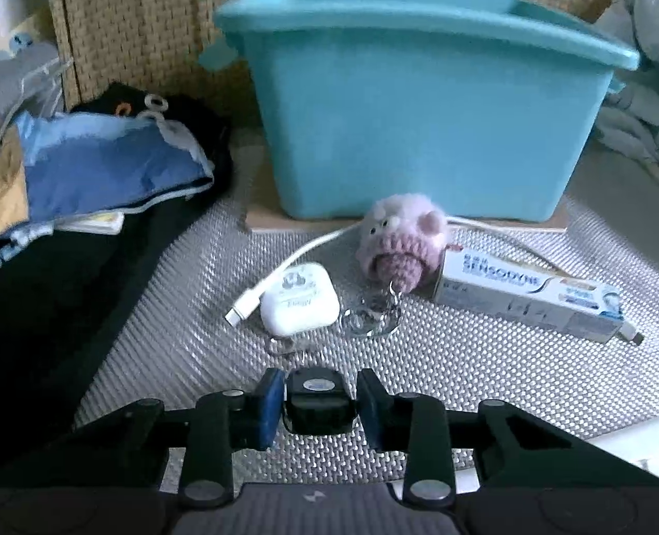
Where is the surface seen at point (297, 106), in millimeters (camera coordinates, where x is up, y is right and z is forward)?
(92, -18, 207)

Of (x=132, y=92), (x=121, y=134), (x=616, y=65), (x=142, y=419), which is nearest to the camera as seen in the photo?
(x=142, y=419)

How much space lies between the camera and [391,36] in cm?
17.0

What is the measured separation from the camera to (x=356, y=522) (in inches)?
2.04

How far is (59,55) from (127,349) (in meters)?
0.381

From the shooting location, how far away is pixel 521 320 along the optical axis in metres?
0.207

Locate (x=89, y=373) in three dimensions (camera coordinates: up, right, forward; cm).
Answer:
(-5.9, -13.5, 18.2)

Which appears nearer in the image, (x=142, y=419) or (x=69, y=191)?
(x=142, y=419)

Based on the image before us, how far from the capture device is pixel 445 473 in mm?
63

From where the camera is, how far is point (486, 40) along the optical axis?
0.546 feet

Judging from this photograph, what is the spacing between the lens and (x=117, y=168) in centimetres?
25.8

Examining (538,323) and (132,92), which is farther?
(132,92)

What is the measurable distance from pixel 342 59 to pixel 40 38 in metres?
0.480

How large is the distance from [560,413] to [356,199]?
0.610ft

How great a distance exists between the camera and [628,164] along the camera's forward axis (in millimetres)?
305

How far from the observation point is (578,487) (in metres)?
0.048

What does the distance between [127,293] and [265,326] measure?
93mm

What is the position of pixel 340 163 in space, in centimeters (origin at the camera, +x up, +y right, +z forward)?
(6.6, 0.7, 23.8)

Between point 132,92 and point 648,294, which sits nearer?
point 648,294

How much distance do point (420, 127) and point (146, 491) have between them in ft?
0.722

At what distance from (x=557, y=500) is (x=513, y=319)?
177mm

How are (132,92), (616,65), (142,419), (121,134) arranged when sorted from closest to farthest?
(142,419) → (616,65) → (121,134) → (132,92)

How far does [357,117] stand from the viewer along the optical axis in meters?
0.212
